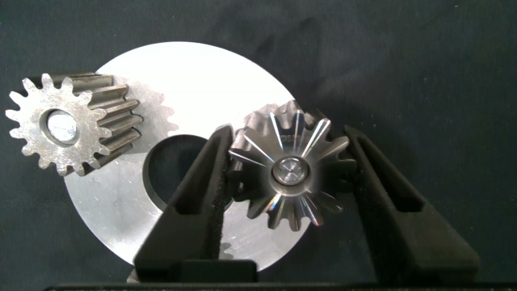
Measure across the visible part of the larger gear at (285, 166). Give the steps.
True size ≈ 4.4 cm
Opposite edges: (234, 142), (337, 191)
Size in the image = √((337 − 234)² + (191 − 142)²) = 114 px
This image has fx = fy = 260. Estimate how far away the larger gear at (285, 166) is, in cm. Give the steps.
Distance from the camera = focal length × true size / size in the image = 260 × 4.4 / 114 = 10.0 cm
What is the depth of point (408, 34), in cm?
12.1
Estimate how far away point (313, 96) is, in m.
0.130
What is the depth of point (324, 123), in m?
0.097
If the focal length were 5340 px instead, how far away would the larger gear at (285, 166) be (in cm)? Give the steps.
Distance from the camera = focal length × true size / size in the image = 5340 × 4.4 / 114 = 206.1 cm
